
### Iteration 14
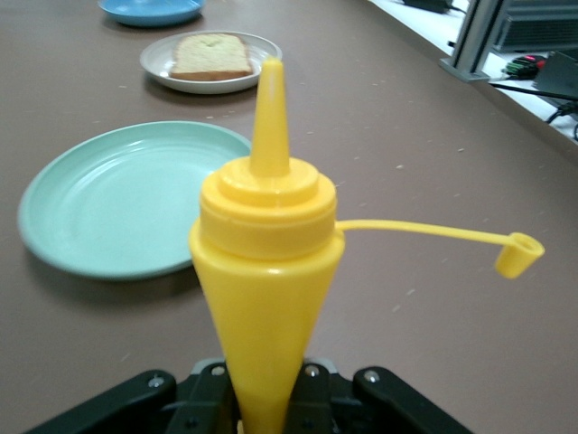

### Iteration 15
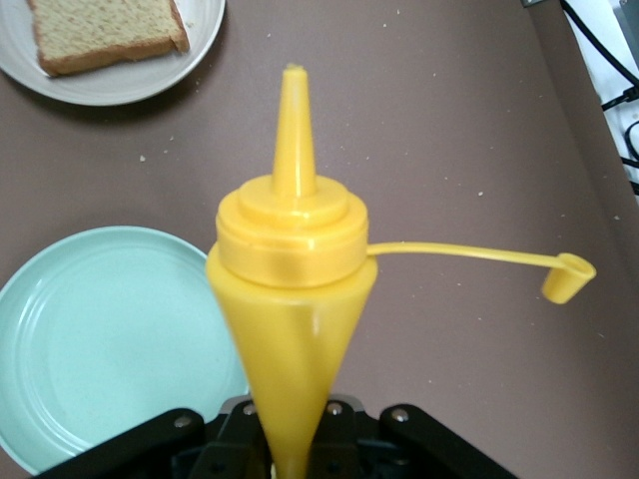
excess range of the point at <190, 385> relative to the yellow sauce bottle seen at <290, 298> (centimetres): 22.3
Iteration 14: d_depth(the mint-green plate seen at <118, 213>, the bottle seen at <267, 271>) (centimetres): 20.9
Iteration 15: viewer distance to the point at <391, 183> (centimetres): 34.7
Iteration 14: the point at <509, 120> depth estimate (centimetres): 45.0
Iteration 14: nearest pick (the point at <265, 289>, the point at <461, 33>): point at <265, 289>
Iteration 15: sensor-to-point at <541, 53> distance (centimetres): 37.3
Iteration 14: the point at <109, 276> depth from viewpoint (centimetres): 23.3
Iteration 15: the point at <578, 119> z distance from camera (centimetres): 37.3
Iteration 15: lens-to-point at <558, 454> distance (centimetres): 34.5
